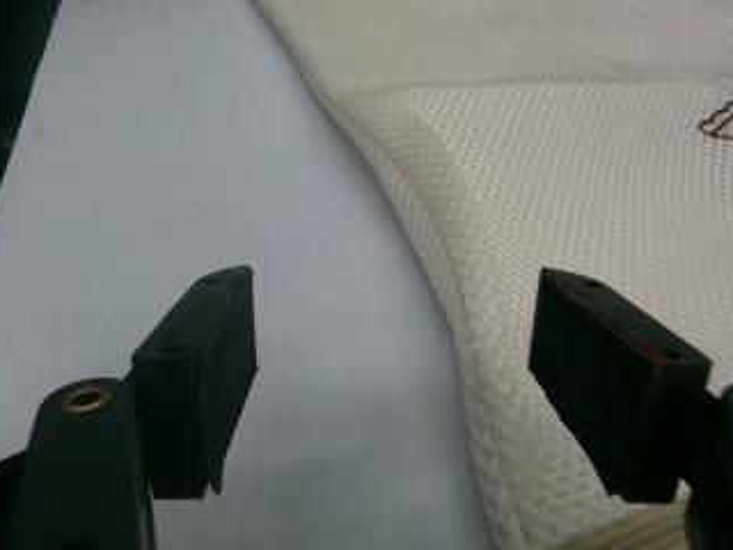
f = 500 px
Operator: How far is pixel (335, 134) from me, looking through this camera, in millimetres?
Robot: about 230 mm
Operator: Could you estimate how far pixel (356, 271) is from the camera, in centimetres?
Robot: about 16.9 cm
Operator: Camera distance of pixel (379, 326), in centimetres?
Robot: about 15.4 cm
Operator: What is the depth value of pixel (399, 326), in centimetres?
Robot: about 15.5 cm
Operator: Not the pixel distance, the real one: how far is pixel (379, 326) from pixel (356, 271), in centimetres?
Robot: about 2.4 cm
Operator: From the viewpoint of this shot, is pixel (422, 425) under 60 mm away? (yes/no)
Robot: no
